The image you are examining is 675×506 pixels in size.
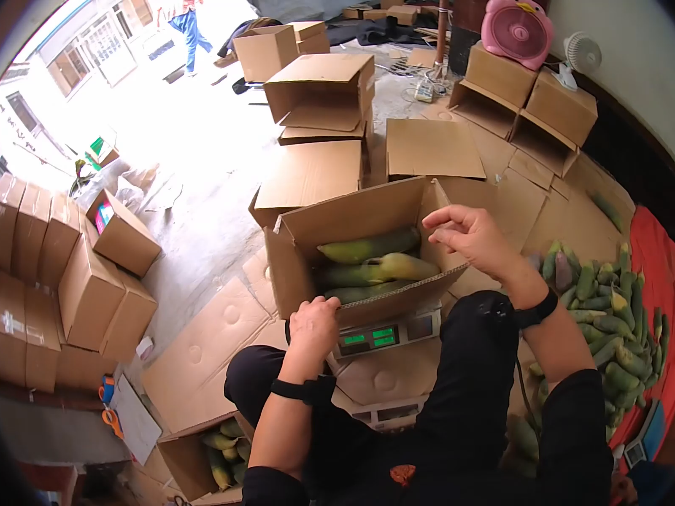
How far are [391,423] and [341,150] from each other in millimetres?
844

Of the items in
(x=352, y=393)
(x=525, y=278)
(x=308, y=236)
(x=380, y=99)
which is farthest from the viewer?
(x=380, y=99)

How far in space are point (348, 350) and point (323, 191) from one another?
0.483 metres

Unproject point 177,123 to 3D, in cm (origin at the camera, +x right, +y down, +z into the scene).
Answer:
(-131.1, -104.3, 161.7)

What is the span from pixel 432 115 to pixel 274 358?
135.2 centimetres

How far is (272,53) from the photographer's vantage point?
113.6 centimetres

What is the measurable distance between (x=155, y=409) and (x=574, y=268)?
72.00 inches

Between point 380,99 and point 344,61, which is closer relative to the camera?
point 344,61

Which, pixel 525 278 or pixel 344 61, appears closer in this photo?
pixel 525 278

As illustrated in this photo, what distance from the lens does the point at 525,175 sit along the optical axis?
94.6 cm

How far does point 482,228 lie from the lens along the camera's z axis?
0.886 ft

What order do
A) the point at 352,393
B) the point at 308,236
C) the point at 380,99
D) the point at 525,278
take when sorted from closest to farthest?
the point at 525,278 → the point at 308,236 → the point at 352,393 → the point at 380,99

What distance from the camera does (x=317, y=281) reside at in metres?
0.687

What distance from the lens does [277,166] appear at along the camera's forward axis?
3.708ft

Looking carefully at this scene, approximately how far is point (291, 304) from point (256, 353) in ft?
0.392

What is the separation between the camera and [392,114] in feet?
4.040

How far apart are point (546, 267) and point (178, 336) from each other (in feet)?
4.833

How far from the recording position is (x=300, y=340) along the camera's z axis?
0.356 metres

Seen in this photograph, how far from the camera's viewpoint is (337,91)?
0.908 m

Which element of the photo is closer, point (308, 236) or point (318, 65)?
point (308, 236)

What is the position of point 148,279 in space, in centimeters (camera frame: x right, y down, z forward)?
(-96.3, 13.4, 106.2)

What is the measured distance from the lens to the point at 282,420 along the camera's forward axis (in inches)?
11.03

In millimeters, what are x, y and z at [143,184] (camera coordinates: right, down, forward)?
(-1275, -443, 1313)
